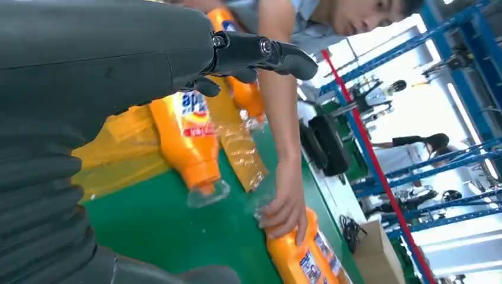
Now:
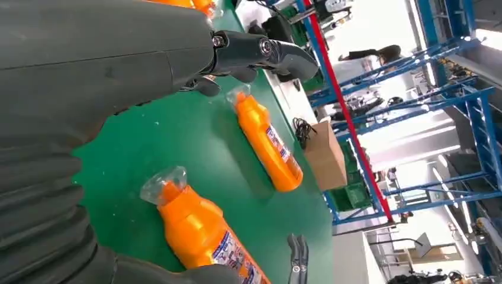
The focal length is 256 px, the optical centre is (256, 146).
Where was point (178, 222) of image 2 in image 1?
out of view
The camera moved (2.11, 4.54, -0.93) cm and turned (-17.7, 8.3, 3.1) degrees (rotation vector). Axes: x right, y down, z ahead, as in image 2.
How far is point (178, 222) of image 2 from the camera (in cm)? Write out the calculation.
Same point in image 1: out of view, so can't triangulate
Depth ≈ 30.7 cm
